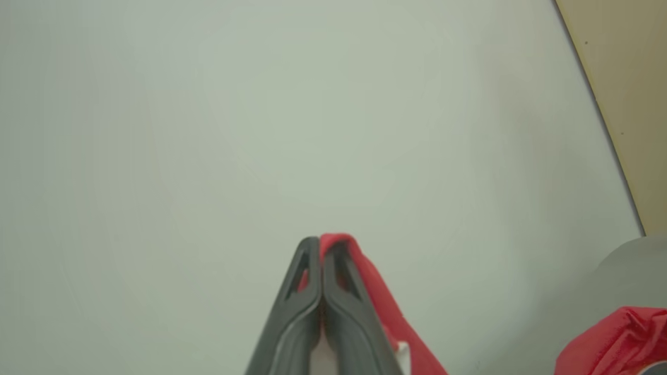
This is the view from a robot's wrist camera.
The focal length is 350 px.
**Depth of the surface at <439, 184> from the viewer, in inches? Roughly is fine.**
41

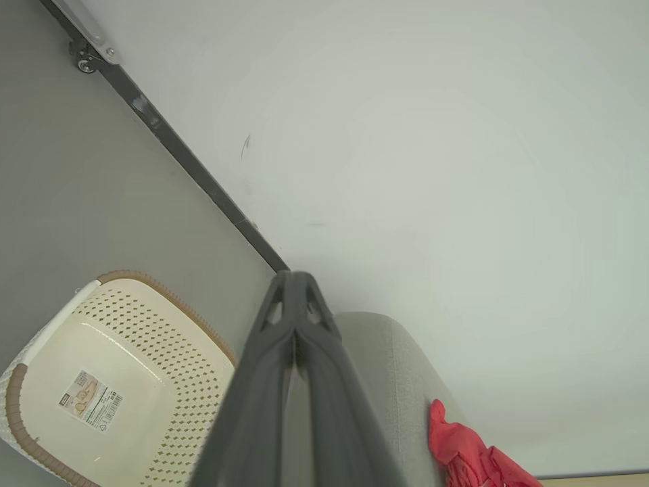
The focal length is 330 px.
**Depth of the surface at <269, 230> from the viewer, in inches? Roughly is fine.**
38

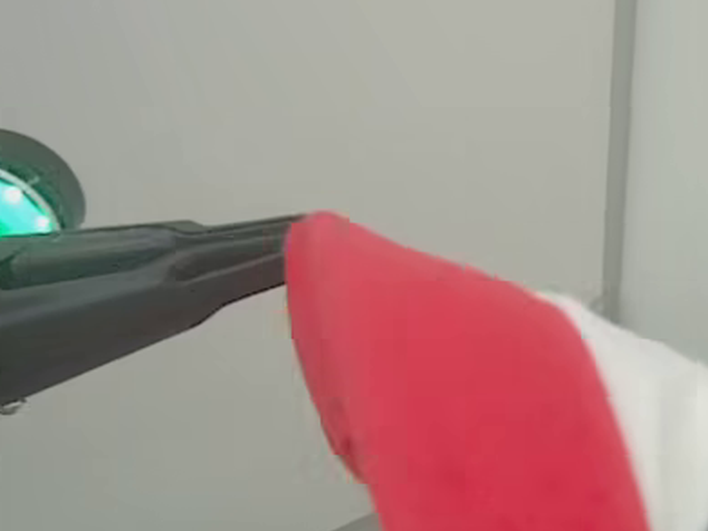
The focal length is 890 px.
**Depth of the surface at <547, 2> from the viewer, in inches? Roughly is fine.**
37

